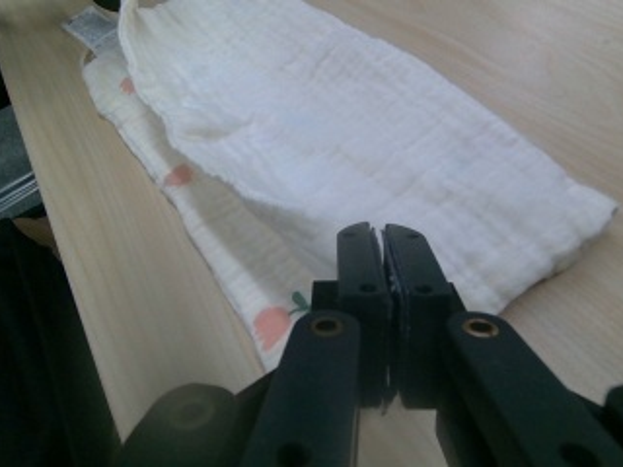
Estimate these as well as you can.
Need depth of pixel column 511, row 250 from the camera.
(1) 203 mm (2) 96 mm (3) 139 mm
=> (3) 139 mm
Looking at this photo, what's the depth of pixel column 22, row 316?
(1) 113 mm (2) 243 mm (3) 523 mm
=> (2) 243 mm
closest to cam between pixel column 331, row 292 and pixel column 575, row 72?
(1) pixel column 575, row 72 (2) pixel column 331, row 292
=> (2) pixel column 331, row 292
Depth check: which is nearer the camera, pixel column 425, row 193 or pixel column 326, row 308?
(1) pixel column 326, row 308 (2) pixel column 425, row 193
=> (1) pixel column 326, row 308
Tell me how far into the scene pixel column 365, row 72 sits, measured from the camera.
(1) 26 mm (2) 53 mm (3) 216 mm (4) 107 mm
=> (3) 216 mm
